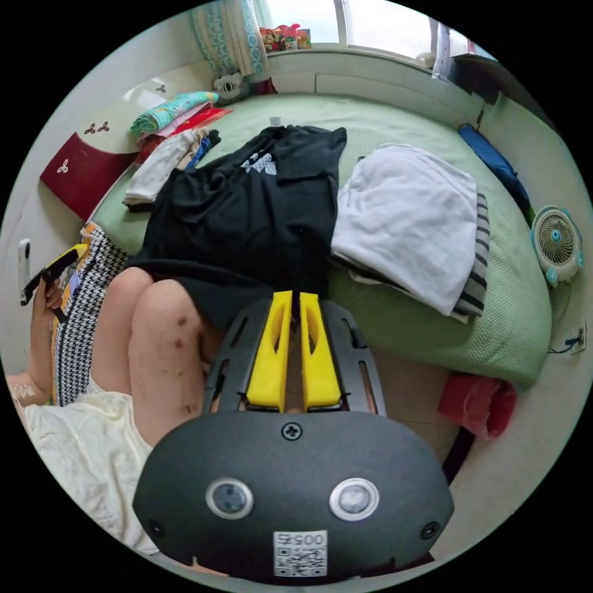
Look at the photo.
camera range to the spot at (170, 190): 36.5 cm
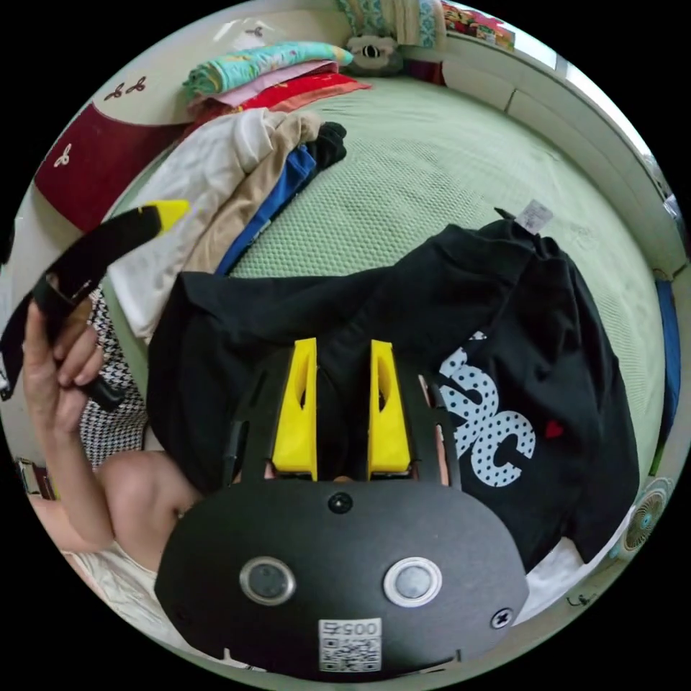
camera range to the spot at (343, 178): 22.1 cm
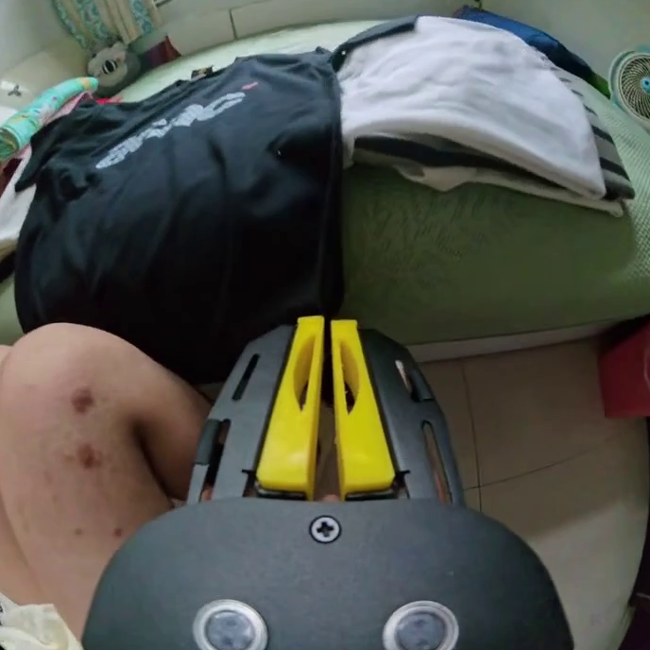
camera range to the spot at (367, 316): 20.4 cm
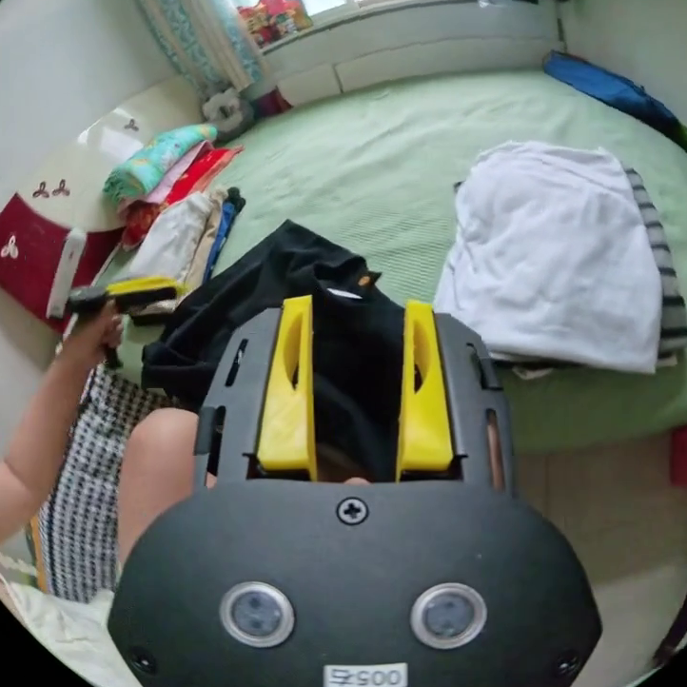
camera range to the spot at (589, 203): 20.4 cm
